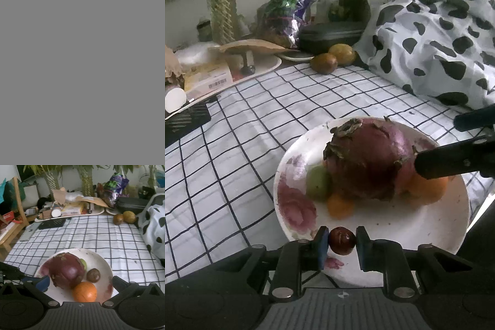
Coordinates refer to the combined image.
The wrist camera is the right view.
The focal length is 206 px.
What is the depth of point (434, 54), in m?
0.342
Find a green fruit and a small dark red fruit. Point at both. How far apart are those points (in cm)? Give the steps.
Green fruit: pixel (318, 181), depth ≈ 19.5 cm
Small dark red fruit: pixel (341, 240), depth ≈ 13.4 cm
Offset across the image ≈ 4.6 cm
Depth offset = 19.5 - 13.4 = 6.1 cm
Distance = sqrt(offset across the image^2 + depth offset^2) = sqrt(4.6^2 + 6.1^2) = 7.6 cm
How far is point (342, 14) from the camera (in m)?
0.491
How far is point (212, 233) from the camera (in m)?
0.182
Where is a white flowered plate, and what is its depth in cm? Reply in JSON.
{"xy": [427, 226], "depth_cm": 19.6}
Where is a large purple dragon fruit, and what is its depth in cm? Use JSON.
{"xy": [369, 163], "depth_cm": 14.8}
